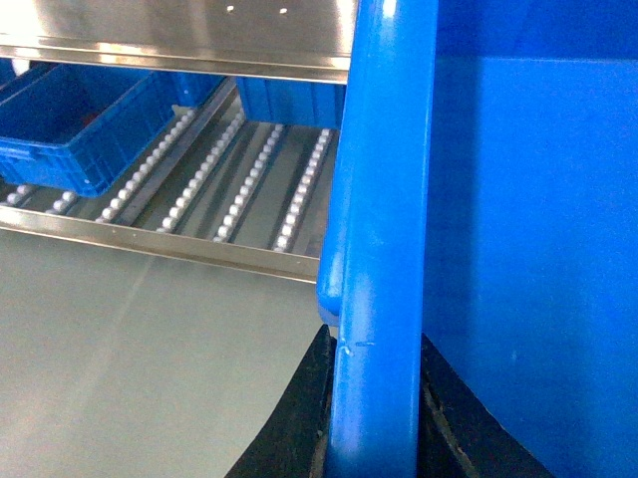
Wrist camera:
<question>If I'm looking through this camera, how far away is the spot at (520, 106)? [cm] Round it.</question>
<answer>about 26 centimeters</answer>
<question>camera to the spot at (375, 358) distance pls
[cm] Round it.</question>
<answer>about 7 centimeters</answer>
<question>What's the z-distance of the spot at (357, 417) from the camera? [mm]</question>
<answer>about 67 millimeters</answer>
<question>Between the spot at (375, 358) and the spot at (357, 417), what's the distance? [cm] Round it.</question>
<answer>about 1 centimeter</answer>
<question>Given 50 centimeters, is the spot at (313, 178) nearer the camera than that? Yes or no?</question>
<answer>no</answer>
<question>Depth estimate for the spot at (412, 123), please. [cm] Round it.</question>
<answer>about 8 centimeters</answer>
